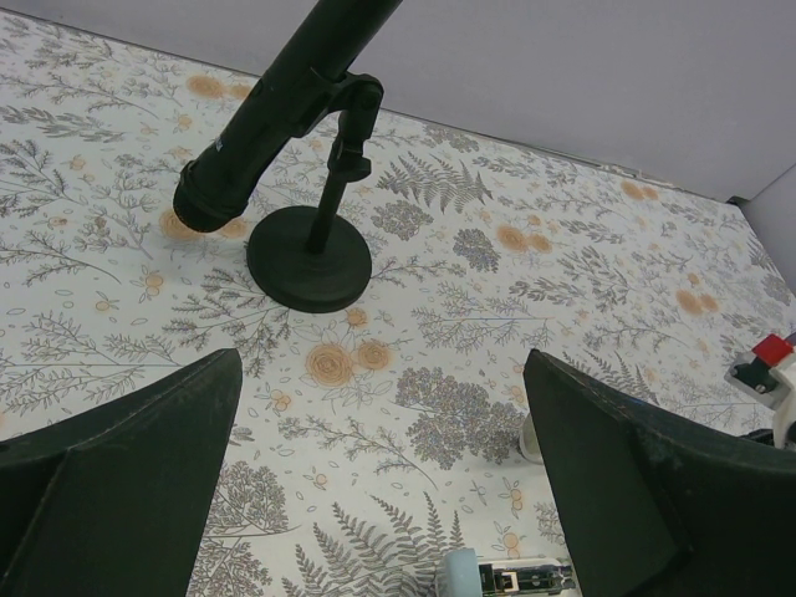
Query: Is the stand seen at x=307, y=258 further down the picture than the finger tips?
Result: no
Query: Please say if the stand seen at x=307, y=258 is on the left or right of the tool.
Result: left
